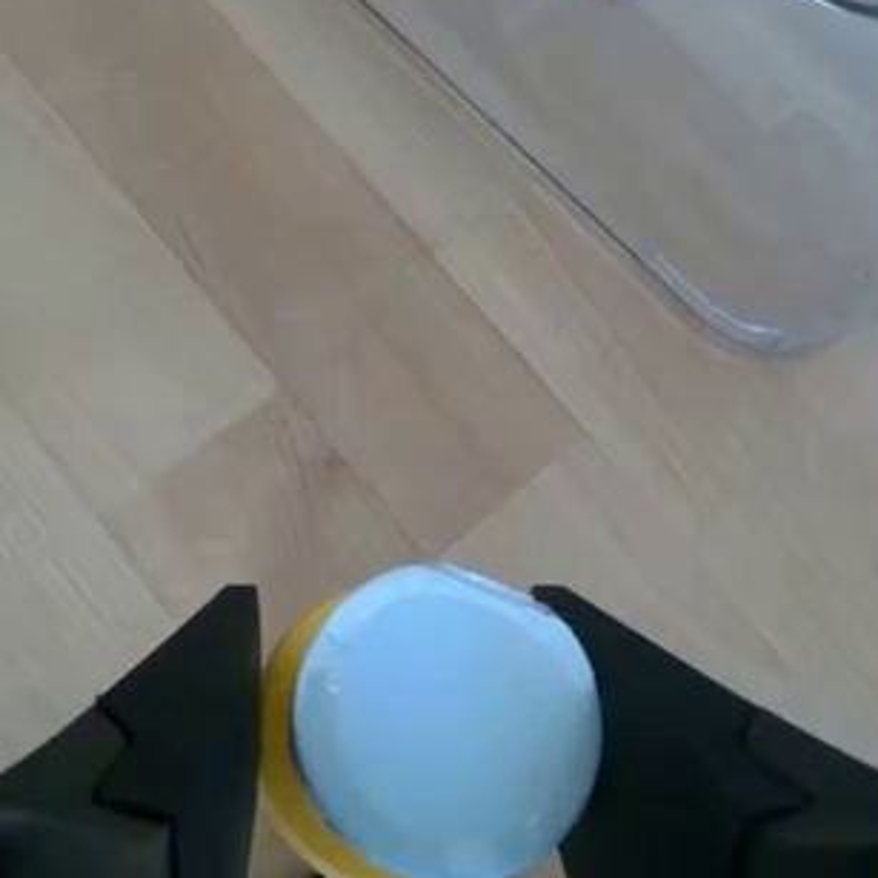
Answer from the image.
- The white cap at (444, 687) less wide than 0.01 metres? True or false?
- False
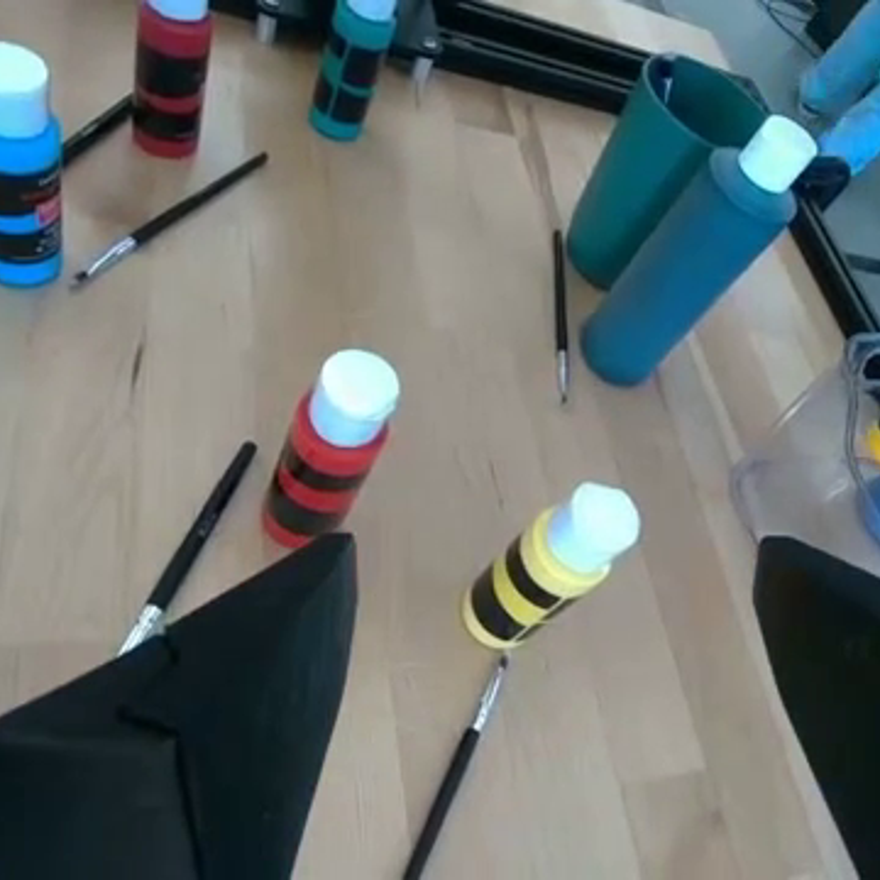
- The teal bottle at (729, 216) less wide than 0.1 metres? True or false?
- True
